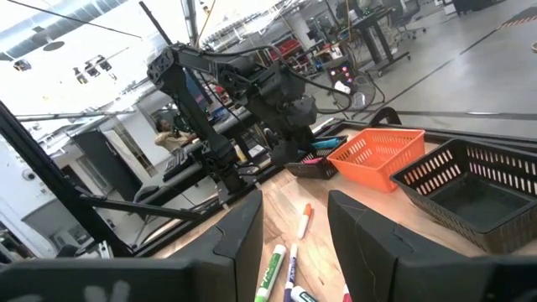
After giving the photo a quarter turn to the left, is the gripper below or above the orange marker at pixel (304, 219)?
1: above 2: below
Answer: 2
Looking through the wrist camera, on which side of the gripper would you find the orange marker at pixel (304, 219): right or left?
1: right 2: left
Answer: 1
